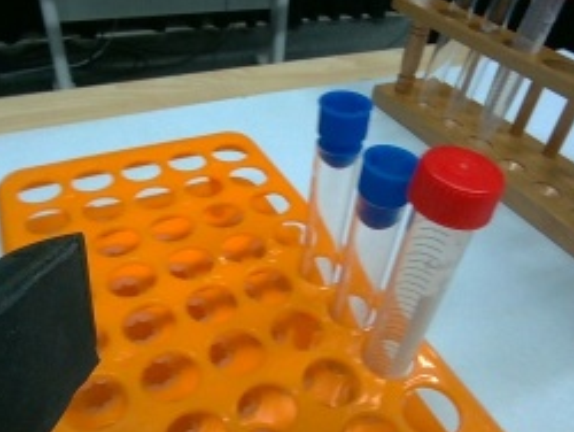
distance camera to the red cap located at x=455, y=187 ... 11.2 centimeters
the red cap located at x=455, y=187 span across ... 1.9 centimeters
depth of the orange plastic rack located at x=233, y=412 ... 14.7 centimeters
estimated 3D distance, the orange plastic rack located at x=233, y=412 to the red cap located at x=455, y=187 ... 9.0 centimeters
